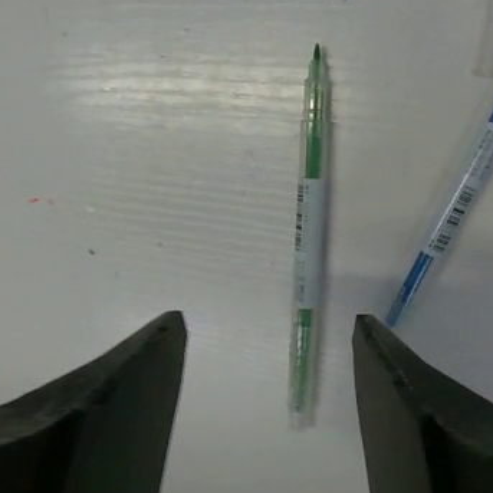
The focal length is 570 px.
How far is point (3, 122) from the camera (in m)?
0.233
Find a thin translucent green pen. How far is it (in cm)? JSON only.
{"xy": [308, 233], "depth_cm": 21.1}
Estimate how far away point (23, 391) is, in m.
0.261
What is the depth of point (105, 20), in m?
0.213
